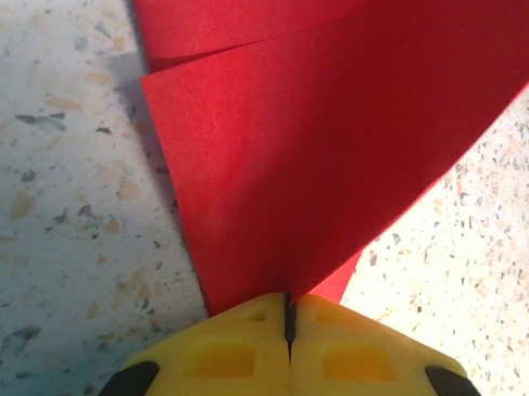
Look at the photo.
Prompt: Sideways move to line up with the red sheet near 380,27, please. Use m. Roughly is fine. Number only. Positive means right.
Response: +0.02

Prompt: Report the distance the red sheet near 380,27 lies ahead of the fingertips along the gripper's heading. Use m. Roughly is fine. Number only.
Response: 0.02

